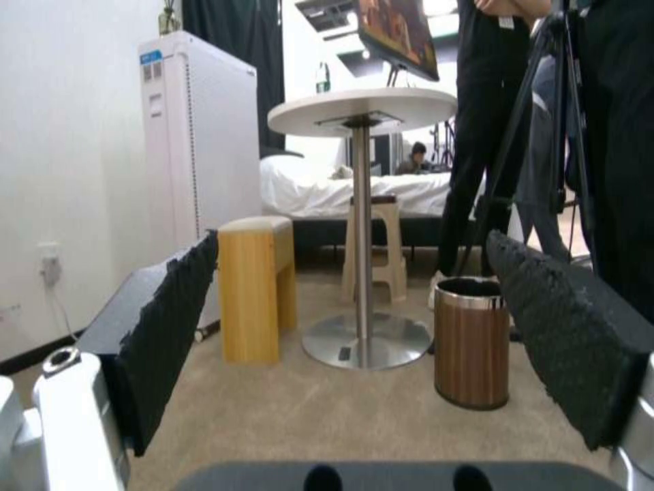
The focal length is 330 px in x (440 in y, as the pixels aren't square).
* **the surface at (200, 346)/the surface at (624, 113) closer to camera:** The surface at (624, 113).
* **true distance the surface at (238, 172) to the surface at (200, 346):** 0.670 meters.
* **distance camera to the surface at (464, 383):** 1.007 meters.
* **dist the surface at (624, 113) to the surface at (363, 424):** 0.870 meters.
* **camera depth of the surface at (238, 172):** 1.709 meters.
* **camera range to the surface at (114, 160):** 1.694 meters.
